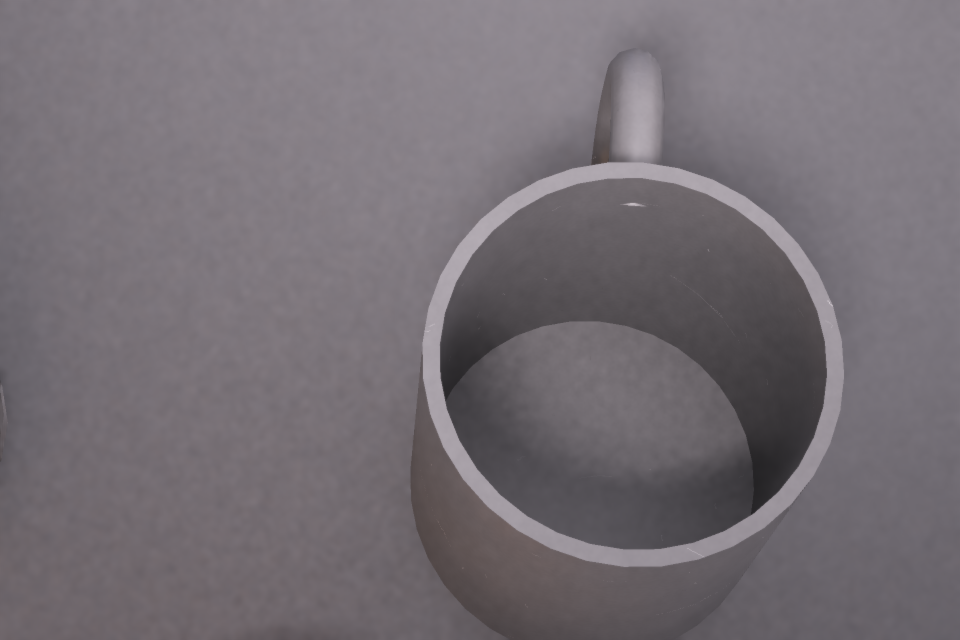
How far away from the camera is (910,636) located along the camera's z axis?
51.6cm

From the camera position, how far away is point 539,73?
1.806ft

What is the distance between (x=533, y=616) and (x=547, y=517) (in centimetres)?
3.7

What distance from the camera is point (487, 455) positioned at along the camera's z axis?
51.9cm

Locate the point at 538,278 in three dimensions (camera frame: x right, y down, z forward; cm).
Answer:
(1.2, -0.8, 49.5)

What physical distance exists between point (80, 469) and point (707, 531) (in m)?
0.130

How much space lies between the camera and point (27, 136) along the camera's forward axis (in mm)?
540

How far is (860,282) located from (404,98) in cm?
10.6

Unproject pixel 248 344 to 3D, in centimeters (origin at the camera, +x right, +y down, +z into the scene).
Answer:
(-4.9, 0.5, 52.8)

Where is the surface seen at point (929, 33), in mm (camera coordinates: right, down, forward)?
(100, -64, 558)

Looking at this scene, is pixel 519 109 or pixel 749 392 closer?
pixel 749 392

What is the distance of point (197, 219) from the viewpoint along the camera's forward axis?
536mm

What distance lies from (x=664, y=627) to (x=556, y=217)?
0.086 m

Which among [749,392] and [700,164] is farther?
[700,164]

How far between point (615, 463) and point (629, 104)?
3.45 inches

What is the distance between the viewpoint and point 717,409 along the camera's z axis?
524mm

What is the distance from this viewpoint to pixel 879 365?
53.4cm

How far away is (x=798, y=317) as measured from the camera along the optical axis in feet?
1.498

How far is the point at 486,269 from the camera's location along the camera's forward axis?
0.465 metres

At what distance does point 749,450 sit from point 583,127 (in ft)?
0.264
